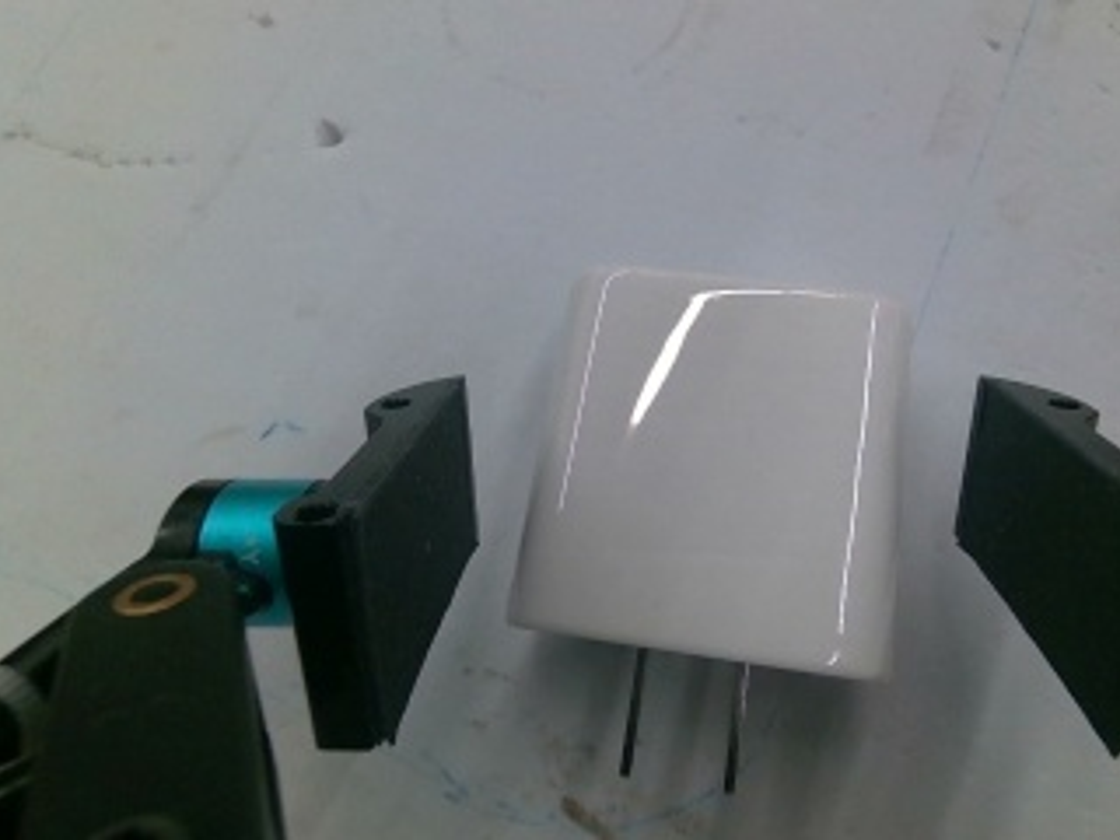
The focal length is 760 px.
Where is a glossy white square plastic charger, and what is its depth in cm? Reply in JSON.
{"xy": [708, 540], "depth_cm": 8.9}
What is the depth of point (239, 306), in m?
0.13
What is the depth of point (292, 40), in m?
0.15
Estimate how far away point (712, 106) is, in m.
0.14
